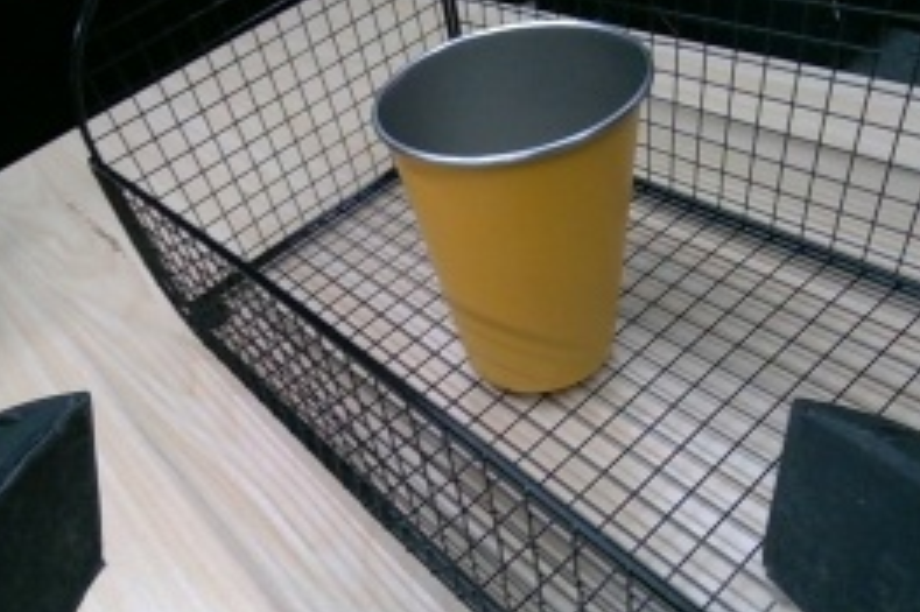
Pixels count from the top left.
width of the cup in scene - 3 inches
true length of the cup - 5 inches
the cup camera range - 9 inches
